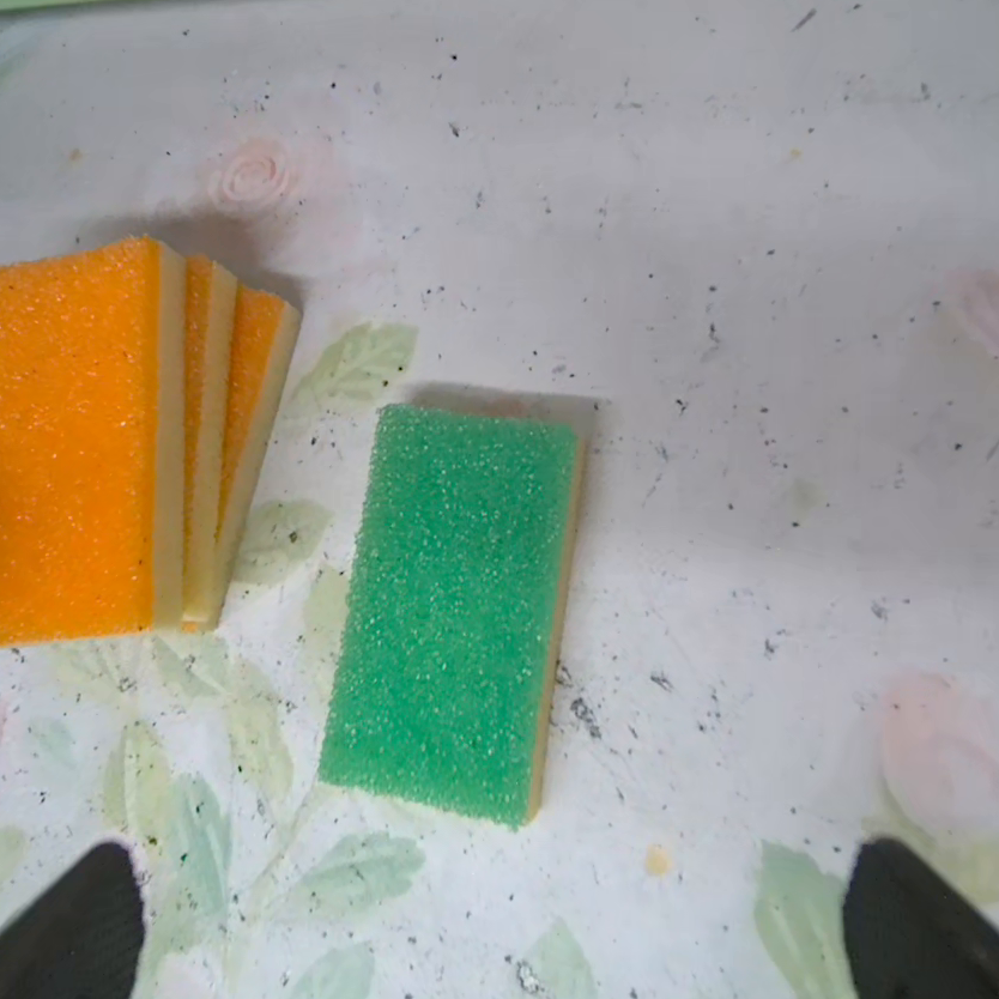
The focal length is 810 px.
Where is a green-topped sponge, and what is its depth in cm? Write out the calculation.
Position in the image: (448, 613)
Edges: (350, 595), (561, 629)
Span in pixels = sqrt((561 - 350)^2 + (629 - 595)^2) = 214 px
True span ≈ 6.3 cm
Distance = focal length * true span / span in pixels = 810 * 6.3 / 214 = 23.8 cm
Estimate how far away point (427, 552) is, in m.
0.24
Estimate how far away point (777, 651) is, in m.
0.25
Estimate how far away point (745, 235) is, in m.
0.28
